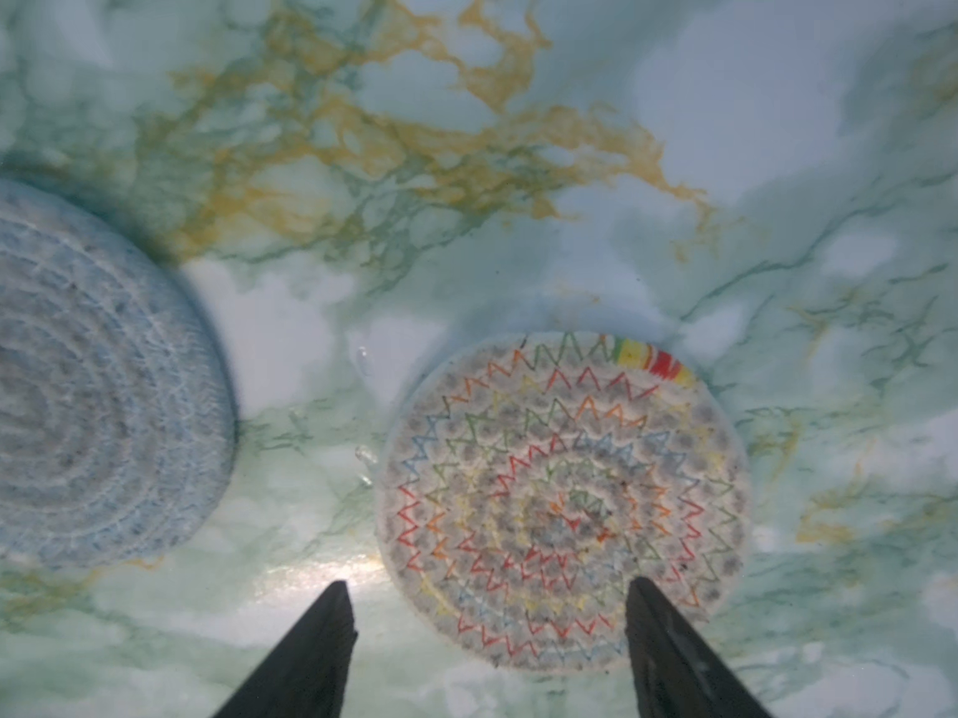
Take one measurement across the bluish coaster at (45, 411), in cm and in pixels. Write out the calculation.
True span ≈ 10.1 cm
Edges: (45, 194), (45, 564)
Span in the image = 564 - 194 = 370 px
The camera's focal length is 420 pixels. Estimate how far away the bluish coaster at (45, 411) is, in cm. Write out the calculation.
Distance from the camera = focal length × true span / span in the image = 420 × 10.1 / 370 = 11.5 cm
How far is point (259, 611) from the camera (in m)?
0.136
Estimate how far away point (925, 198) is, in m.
0.104
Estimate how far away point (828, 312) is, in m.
0.111
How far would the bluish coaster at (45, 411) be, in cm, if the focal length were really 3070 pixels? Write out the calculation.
Distance from the camera = focal length × true span / span in the image = 3070 × 10.1 / 370 = 83.8 cm
